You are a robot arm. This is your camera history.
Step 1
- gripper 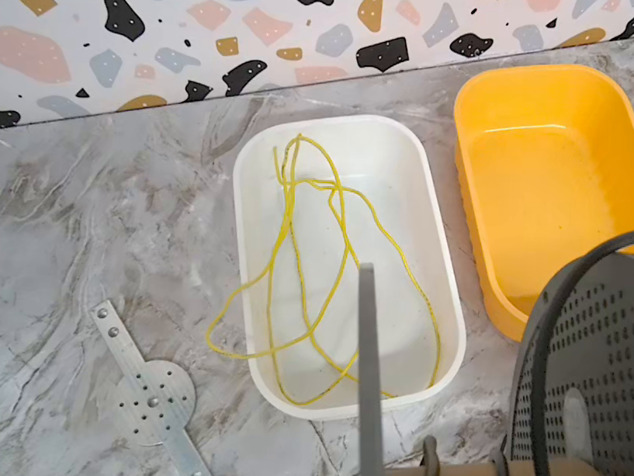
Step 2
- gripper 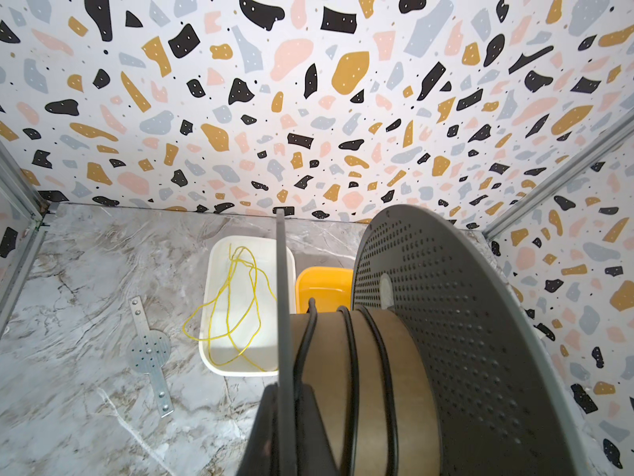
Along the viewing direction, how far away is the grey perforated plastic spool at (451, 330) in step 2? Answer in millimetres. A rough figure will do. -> 99
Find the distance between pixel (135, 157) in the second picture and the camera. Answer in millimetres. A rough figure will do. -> 483
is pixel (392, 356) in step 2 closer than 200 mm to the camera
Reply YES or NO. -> YES
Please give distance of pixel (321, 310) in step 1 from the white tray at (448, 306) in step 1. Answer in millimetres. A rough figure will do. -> 116
